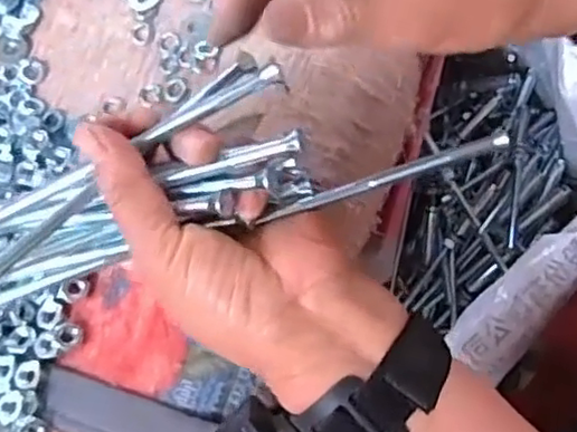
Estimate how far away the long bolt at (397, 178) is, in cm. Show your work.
Endpoints: (253, 224), (510, 137)
Real span ≈ 11.9 cm
Apparent span = √((510 − 253)² + (224 − 137)²) = 271 px
Focal length ≈ 710 px
Depth = focal length × real span ÷ apparent span = 710 × 11.9 ÷ 271 = 31.2 cm
